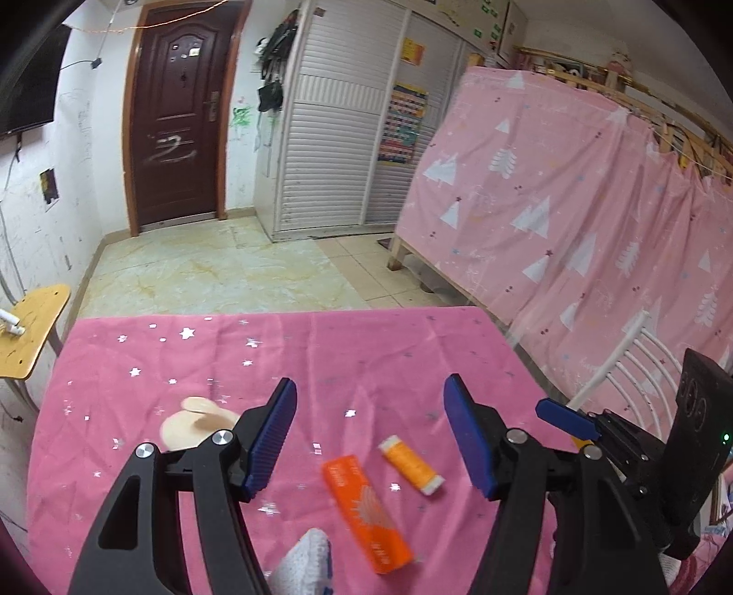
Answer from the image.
Is pixel column 261, row 451 or is the orange box at column 364, row 511 the farther one from the camera? -> The orange box at column 364, row 511
Does the camera see pixel column 407, row 247 from a shorter distance than pixel column 513, row 412? -> No
Pick the farther one: pixel column 235, row 96 or pixel column 579, row 235. -> Pixel column 235, row 96
What's the distance from my viewpoint to pixel column 213, row 276 (metres)? -> ~1.52 m
Estimate depth: pixel column 358, row 286. [metres] -> ~1.72 m
Not the pixel distance, the real one: how far is the orange box at column 364, row 511 from pixel column 513, row 412 (metres)? -> ~0.20 m
Give the 3D distance separating pixel column 235, row 96 and pixel column 579, row 235. [metres] -> ~2.41 m
